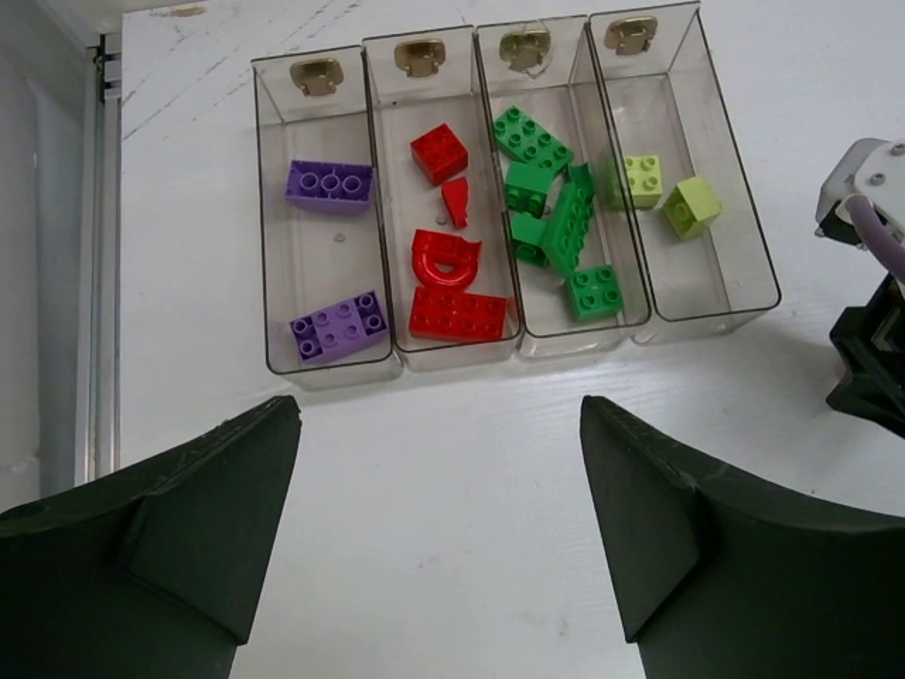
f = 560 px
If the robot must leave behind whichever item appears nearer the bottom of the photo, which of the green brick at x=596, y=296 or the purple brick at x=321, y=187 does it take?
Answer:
the purple brick
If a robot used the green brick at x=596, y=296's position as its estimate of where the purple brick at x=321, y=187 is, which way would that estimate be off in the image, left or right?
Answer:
right
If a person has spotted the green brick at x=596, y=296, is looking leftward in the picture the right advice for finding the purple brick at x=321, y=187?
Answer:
yes
